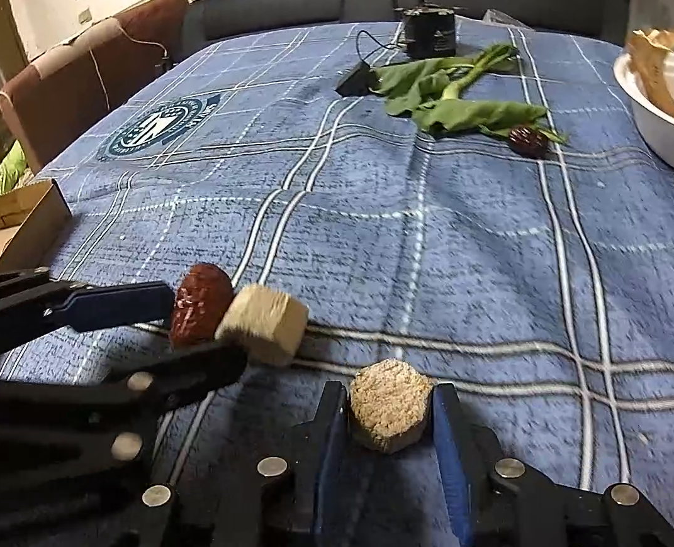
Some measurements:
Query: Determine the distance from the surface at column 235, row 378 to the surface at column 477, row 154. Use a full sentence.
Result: Measured in 3D, the distance from the surface at column 235, row 378 to the surface at column 477, row 154 is 7 in.
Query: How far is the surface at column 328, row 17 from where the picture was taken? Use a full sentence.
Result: Along the camera's viewing axis, the surface at column 328, row 17 is 43 in out.
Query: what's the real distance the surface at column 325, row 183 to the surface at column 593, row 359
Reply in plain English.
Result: Straight-line distance, the surface at column 325, row 183 to the surface at column 593, row 359: 7 in.
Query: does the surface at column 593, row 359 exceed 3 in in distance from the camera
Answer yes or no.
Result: Yes.
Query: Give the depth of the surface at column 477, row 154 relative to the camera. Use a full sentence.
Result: Seen from the camera, the surface at column 477, row 154 lies at a depth of 9 in.
